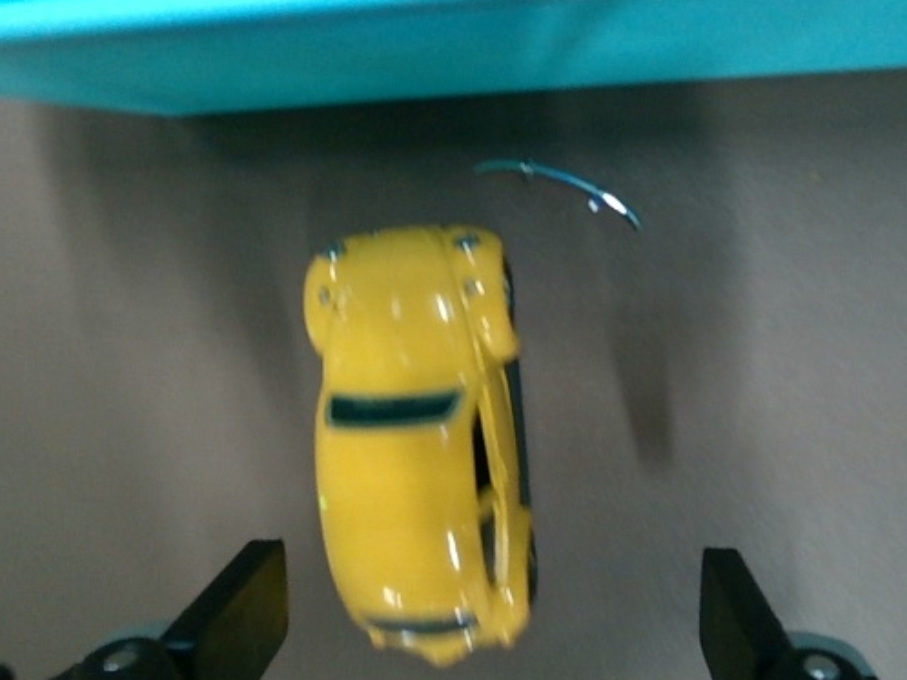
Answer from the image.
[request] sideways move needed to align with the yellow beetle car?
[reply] left by 1.4 cm
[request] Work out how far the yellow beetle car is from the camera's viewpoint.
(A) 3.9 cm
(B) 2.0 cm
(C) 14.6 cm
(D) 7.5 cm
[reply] C
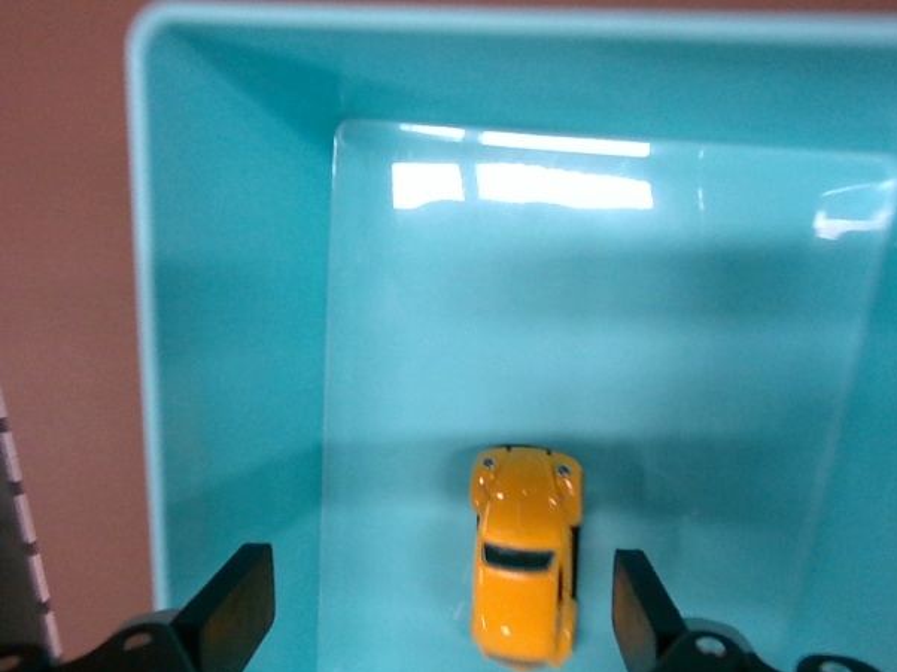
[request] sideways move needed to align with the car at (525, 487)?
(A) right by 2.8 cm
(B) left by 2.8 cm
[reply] A
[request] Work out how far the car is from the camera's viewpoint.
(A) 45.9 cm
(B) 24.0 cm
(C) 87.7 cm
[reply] B
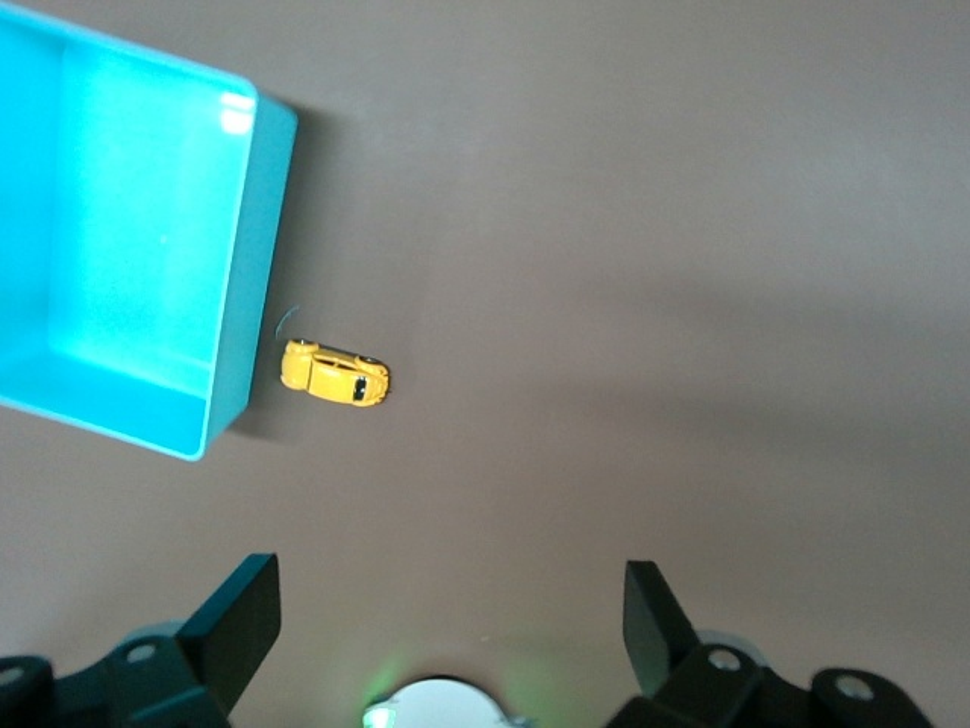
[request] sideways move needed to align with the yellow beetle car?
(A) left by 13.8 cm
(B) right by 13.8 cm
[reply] A
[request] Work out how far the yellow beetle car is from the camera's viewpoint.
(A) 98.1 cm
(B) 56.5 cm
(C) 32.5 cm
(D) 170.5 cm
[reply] B
